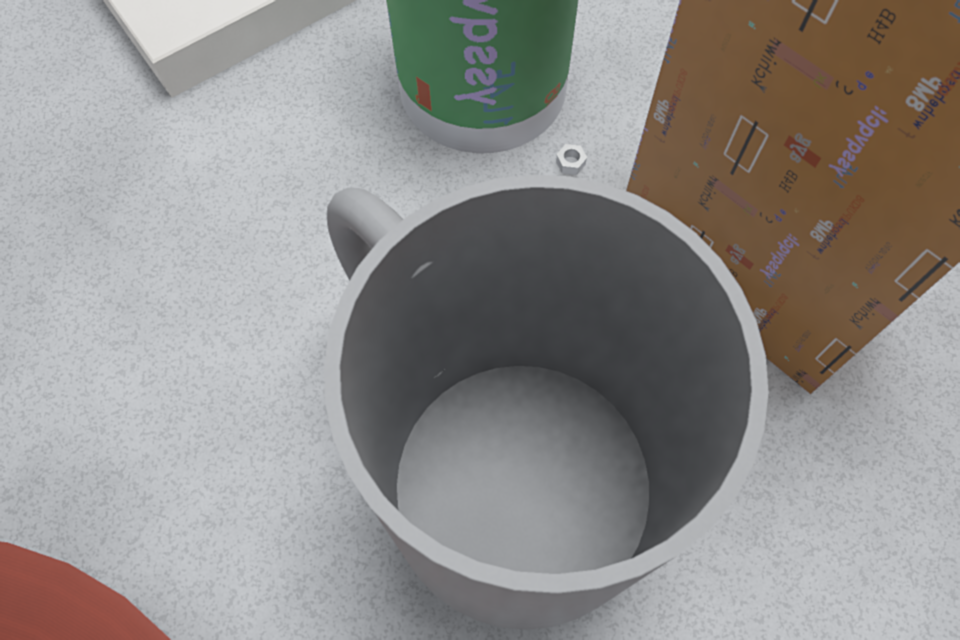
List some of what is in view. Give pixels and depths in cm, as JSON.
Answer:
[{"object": "nut", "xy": [574, 153], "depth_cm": 30.2}]

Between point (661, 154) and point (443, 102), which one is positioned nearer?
point (661, 154)

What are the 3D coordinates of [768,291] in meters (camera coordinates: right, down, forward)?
(0.086, -0.009, 0.244)

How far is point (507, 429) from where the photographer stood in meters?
0.258

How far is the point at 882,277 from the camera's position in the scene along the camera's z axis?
20.3 centimetres

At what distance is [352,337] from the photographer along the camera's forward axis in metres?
0.164

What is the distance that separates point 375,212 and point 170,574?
0.137 meters

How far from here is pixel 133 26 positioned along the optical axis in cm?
30.5

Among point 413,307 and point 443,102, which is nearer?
point 413,307

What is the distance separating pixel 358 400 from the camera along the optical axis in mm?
177

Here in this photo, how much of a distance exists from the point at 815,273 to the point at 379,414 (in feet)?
0.404

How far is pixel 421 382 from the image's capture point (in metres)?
0.239

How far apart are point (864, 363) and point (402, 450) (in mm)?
155

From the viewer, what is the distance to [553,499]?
249mm

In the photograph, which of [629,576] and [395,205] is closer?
[629,576]

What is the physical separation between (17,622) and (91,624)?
22 millimetres

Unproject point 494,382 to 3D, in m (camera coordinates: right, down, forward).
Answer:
(0.005, 0.020, 0.265)

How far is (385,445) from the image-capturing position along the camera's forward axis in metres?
0.222
